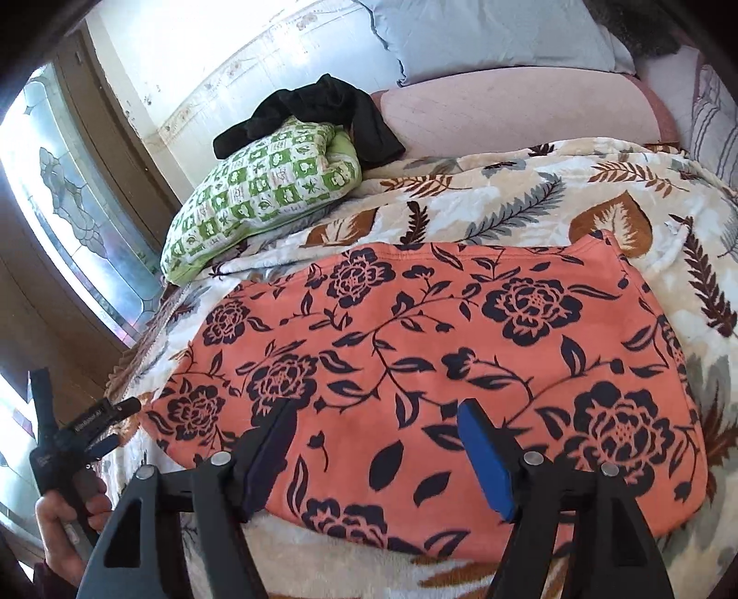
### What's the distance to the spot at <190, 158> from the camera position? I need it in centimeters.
84.5

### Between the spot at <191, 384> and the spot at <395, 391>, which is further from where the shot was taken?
spot at <191, 384>

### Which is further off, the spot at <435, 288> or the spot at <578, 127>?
spot at <578, 127>

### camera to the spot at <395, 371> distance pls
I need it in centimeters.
19.5

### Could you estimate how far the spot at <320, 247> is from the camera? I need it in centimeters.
40.4

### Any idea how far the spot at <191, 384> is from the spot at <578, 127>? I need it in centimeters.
74.1

